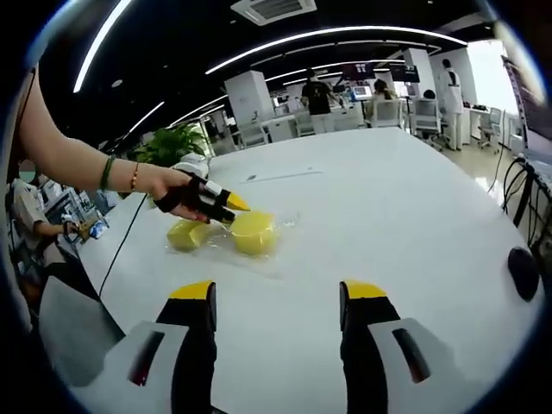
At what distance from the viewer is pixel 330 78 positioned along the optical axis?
4.857 metres

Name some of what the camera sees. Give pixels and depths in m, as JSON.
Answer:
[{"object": "white table", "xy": [414, 216], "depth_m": 0.252}, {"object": "round block", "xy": [252, 233], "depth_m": 0.295}, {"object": "squarer block", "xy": [190, 235], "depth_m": 0.342}]

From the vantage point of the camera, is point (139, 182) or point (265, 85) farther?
point (265, 85)

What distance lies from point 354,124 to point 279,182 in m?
2.822

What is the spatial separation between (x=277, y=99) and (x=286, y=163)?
592.9cm

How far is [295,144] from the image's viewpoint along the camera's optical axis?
0.936m

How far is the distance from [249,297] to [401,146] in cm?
69.8

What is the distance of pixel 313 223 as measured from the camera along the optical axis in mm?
327

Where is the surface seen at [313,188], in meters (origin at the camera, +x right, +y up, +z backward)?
(0.091, 0.039, -0.447)

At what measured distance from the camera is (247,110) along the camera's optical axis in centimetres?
509.7

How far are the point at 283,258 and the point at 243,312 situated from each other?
0.105 m

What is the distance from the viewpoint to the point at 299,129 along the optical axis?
305.3 centimetres

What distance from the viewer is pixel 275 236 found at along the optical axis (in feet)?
1.066

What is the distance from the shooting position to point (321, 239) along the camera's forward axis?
28.6 cm

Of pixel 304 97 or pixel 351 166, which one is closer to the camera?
pixel 351 166

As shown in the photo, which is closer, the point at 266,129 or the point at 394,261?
the point at 394,261

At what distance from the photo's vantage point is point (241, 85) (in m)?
4.793

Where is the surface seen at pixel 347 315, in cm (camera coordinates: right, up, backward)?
(3.5, -5.6, -7.4)
